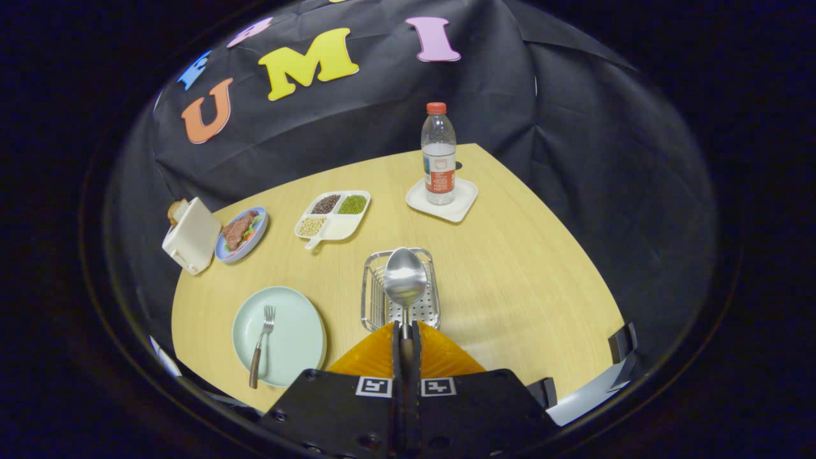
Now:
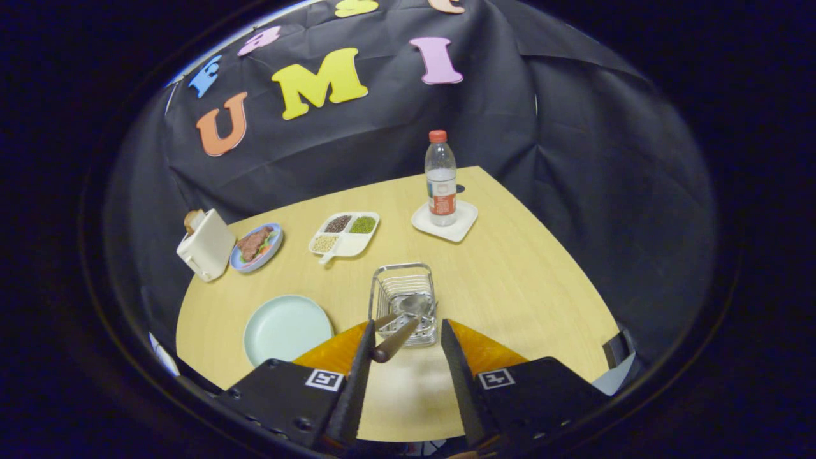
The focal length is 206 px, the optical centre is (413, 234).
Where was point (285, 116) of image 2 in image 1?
[271, 97]
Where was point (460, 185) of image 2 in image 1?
[458, 162]
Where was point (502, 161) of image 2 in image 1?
[499, 140]
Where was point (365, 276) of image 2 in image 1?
[356, 262]
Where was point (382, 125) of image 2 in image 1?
[373, 101]
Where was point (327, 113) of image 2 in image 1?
[315, 91]
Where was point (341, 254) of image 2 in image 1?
[329, 237]
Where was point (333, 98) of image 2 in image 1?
[321, 76]
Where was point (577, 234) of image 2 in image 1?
[575, 217]
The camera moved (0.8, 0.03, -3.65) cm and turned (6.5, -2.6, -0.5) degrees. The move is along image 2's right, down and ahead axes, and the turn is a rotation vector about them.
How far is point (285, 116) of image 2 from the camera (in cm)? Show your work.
In image 1: (271, 97)
Lens distortion: too large to triangulate
Depth by eye ≈ 55.4 cm
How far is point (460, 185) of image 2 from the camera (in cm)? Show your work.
In image 1: (458, 162)
Lens distortion: too large to triangulate
Depth by eye ≈ 60.6 cm
